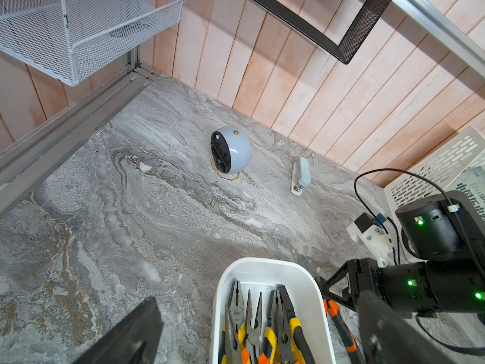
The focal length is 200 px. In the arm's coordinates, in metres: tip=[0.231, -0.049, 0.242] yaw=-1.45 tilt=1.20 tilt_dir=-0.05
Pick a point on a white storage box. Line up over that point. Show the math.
White storage box: pixel (316, 302)
Where the gripper would land: (183, 344)
Error right in the image ~ 0.176 m
Error up in the image ~ 0.049 m
Image right, in the arm's axes = (cos(yaw), sin(yaw)) = (cos(-1.45), sin(-1.45)) = (0.121, -0.993)
Image up, in the arm's axes = (-sin(yaw), cos(yaw)) = (0.993, 0.121)
Move = error right * image right + error up * image up = 0.176 * (0.121, -0.993) + 0.049 * (0.993, 0.121) = (0.070, -0.169) m
Goal = tip + move = (0.231, -0.049) + (0.070, -0.169) = (0.301, -0.218) m
Length of the move = sqrt(0.070**2 + (-0.169)**2) = 0.183 m
Lined up before moving (within 0.02 m)? 0.183 >= 0.02, so no
